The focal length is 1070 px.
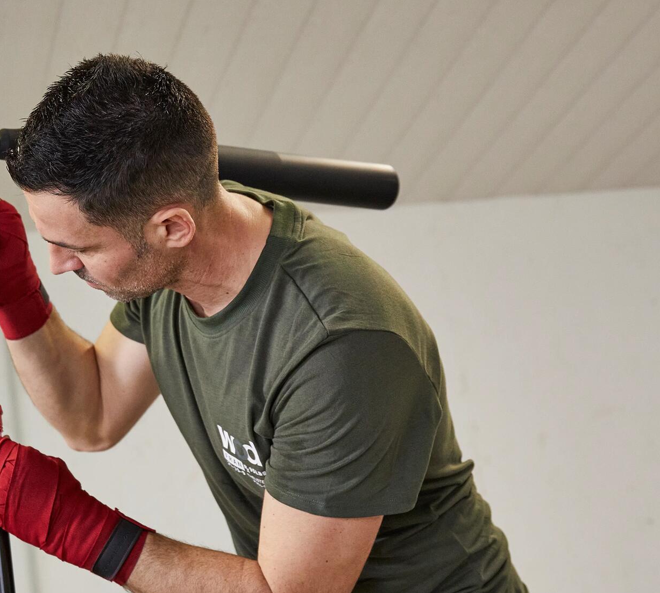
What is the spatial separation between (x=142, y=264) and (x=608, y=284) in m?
2.43

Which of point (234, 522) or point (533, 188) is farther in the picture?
point (533, 188)

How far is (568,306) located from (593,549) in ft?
2.49

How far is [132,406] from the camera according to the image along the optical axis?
1701mm

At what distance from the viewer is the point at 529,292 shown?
3404mm

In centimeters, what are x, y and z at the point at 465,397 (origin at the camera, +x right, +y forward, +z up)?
(42, 327, -31)

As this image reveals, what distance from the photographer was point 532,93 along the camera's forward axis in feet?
9.37

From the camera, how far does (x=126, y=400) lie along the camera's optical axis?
169 cm

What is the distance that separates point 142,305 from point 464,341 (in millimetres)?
1874

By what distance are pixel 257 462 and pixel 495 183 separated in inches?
82.7

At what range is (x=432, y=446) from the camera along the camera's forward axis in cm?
141

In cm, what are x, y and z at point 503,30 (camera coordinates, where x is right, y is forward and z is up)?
(42, 256, 64)

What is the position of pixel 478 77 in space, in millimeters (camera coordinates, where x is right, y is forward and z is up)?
(381, 2736, 563)

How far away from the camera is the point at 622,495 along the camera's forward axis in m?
3.31

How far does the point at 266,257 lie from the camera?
4.43ft

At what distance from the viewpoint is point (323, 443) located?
127 centimetres

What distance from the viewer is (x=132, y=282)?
1.33 m

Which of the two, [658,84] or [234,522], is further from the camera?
[658,84]

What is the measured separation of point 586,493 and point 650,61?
1.32 metres

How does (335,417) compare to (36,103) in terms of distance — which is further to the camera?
(36,103)

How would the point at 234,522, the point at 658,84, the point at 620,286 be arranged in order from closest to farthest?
the point at 234,522 < the point at 658,84 < the point at 620,286

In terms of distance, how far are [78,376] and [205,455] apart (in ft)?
0.78

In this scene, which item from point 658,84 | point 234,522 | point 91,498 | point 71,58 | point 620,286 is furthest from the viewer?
point 620,286
